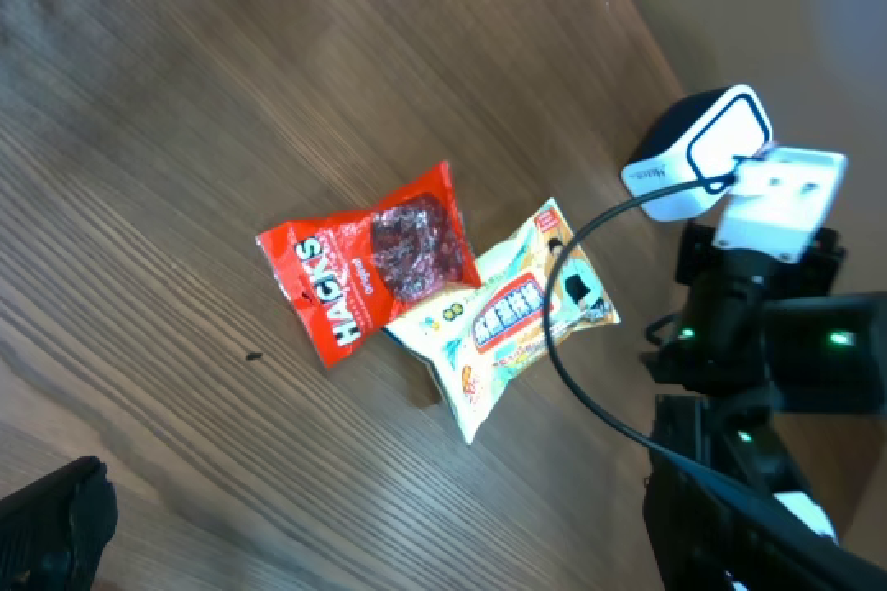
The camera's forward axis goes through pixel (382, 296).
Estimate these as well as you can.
<question>What translation, in centimetres, carries the fingertip point onto the yellow wipes pack? Express it along the camera axes: x right, y down, z forward.</question>
<answer>(8.0, -0.4, 36.8)</answer>
<question>Output the position of the red foil packet relative to the camera: x, y, z in centimetres, axes x right, y down, z forward.</question>
<answer>(-1.3, -2.7, 40.9)</answer>
